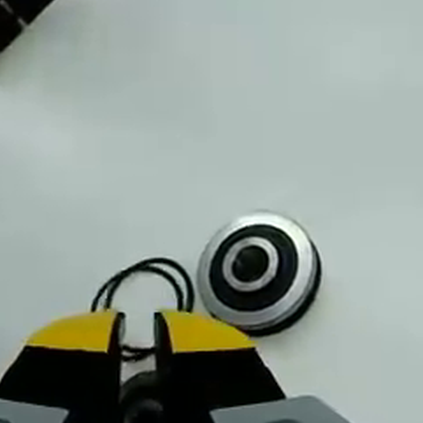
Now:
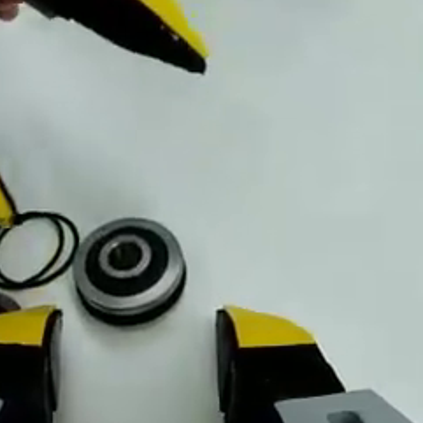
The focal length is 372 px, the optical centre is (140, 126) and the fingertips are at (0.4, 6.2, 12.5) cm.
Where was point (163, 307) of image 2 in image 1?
[307, 301]
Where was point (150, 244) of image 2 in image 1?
[269, 241]
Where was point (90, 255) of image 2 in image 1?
[213, 278]
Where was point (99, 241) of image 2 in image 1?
[214, 260]
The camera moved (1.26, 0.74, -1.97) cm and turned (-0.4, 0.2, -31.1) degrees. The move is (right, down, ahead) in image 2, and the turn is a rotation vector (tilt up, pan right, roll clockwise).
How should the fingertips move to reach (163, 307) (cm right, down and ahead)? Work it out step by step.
Match in image 1: (307, 301)
Lens distortion: too large to triangulate
Depth by eye ≈ 12.6 cm
Right of the camera ≈ 0.8 cm
Down from the camera ≈ 6.7 cm
Offset = (right, down, depth) − fingertips = (0.8, 6.7, 12.6) − (0.4, 6.2, 12.5) = (0.4, 0.5, 0.1) cm
Between the fingers? yes
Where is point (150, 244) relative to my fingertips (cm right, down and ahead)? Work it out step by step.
Match in image 1: (269, 241)
Lens distortion: large, but it mostly cancels out here
Corrected for the turn = (269, 241) rotated by (0.4, -0.2, 31.1) degrees = (190, 288)
Parallax in y = 288 − 244 = 44 px
Pixels from centre = 288 − 126 = 162 px
Depth = (focal length × move down − pixels from centre × move ahead) / parallax = (372 × 0.74 − 162 × (-1.97)) / 44 = (275.28 − (-319.14)) / 44 = 594.42 / 44 = 13.5 cm
Right of the camera ≈ 0.4 cm
Down from the camera ≈ 4.5 cm
Offset = (right, down, depth) − fingertips = (0.4, 4.5, 13.5) − (0.4, 6.2, 12.5) = (0.0, -1.7, 1.0) cm
Between the fingers? maybe
